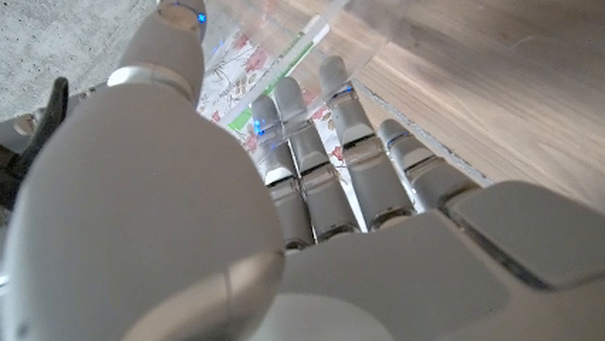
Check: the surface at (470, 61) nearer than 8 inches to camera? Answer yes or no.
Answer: yes
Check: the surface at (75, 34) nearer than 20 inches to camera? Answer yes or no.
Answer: no
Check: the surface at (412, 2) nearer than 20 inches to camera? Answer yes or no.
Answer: yes
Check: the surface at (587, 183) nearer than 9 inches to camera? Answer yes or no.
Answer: yes
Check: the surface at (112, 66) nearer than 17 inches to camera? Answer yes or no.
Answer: no
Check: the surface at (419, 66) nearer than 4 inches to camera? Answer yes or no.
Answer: no
